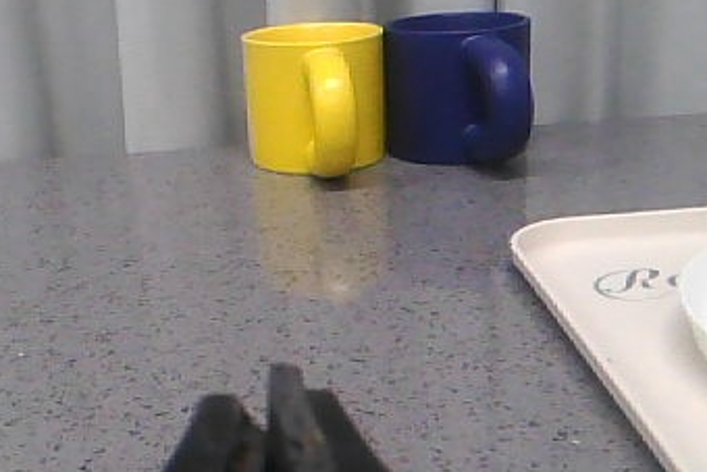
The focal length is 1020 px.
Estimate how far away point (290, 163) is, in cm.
62.4
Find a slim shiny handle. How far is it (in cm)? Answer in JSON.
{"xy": [331, 150], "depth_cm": 57.6}
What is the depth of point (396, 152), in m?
0.642
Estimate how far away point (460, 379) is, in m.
0.353
